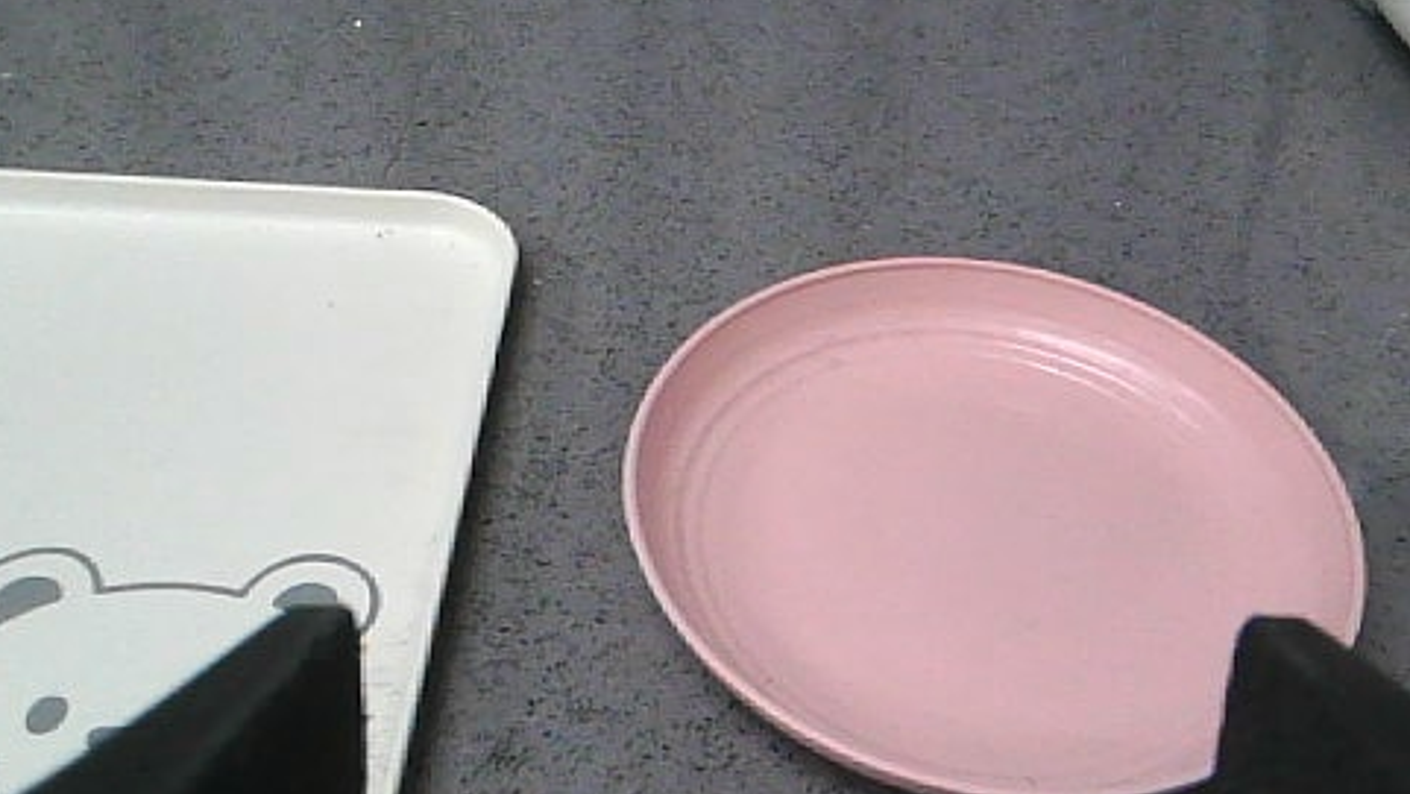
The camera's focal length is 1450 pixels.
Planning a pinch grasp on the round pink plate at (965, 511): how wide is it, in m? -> 0.192 meters
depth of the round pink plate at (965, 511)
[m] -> 0.411 meters
